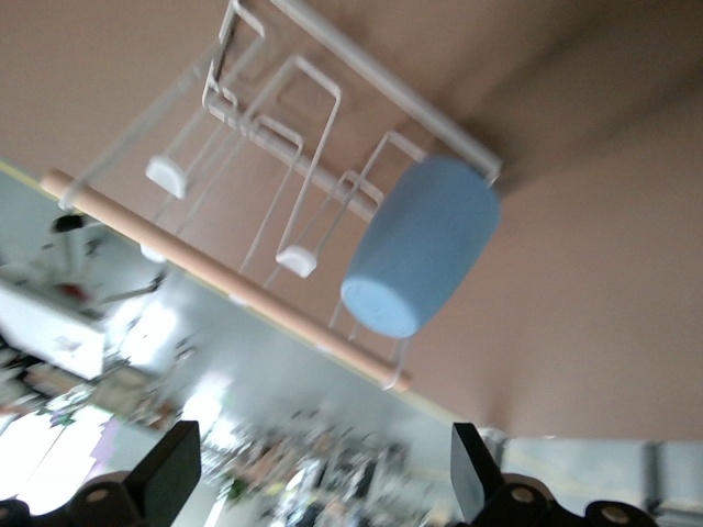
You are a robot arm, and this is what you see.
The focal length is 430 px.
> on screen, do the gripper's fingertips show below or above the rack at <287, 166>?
below
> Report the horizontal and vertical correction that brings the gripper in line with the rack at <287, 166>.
5.6 cm to the left; 13.9 cm up
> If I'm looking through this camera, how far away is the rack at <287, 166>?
approximately 41.1 cm
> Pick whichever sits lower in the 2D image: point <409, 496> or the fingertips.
point <409, 496>
